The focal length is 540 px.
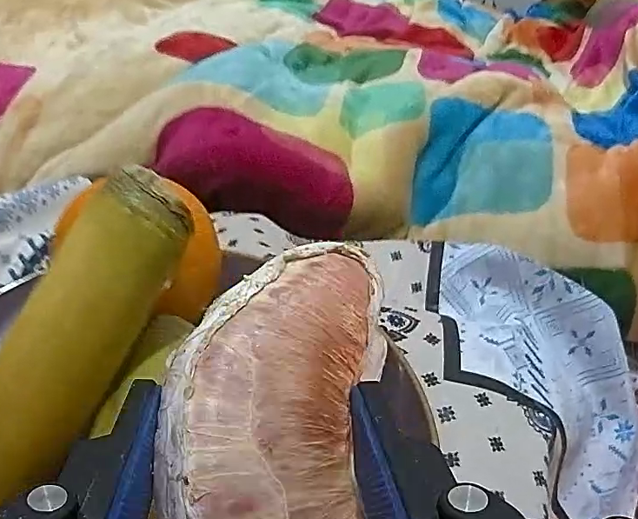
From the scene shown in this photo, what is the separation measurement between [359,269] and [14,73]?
0.538 m

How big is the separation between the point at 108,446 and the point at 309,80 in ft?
1.584

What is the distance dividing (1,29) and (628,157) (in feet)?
2.366

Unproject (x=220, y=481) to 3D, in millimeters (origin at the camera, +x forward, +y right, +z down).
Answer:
(98, -19, 44)

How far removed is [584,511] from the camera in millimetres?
265

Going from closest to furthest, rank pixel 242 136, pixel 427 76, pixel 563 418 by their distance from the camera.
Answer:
pixel 563 418 < pixel 242 136 < pixel 427 76

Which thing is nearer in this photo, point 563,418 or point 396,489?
point 396,489

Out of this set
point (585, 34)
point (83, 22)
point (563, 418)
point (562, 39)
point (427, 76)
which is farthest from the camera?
point (562, 39)

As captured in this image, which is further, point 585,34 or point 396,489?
point 585,34

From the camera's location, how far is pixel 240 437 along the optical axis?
10.3 cm

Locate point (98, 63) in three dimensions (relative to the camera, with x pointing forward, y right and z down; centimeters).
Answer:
(49.6, -22.3, -20.6)

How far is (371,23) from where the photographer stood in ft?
2.553

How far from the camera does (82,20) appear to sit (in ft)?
1.951

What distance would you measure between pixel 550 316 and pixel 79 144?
0.402m

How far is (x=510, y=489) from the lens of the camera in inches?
6.61

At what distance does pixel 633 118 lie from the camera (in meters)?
0.469

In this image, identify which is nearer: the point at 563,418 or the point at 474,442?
the point at 474,442

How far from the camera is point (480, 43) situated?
30.95 inches

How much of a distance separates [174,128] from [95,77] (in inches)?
6.61

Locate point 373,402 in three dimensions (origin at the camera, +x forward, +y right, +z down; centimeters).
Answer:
(10.9, 1.2, 3.0)

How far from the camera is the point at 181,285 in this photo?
18.1cm

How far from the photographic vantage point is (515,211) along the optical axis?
0.398 m

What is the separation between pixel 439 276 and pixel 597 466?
0.504ft
